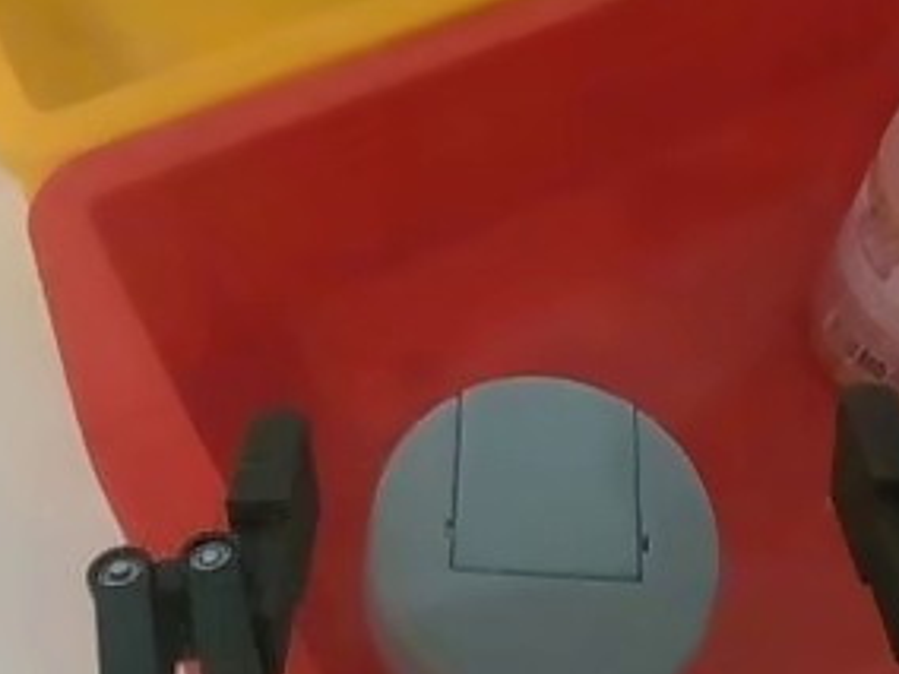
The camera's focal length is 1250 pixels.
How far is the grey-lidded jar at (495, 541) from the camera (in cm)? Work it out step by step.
Physical span ≈ 4.9 cm
Edges: (367, 553), (714, 521)
Span in pixels = √((714 − 367)² + (553 − 521)²) = 348 px
Depth = focal length × physical span ÷ span in pixels = 1250 × 4.9 ÷ 348 = 17.6 cm
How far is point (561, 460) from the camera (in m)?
0.18
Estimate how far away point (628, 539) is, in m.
0.18
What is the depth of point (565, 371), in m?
0.28
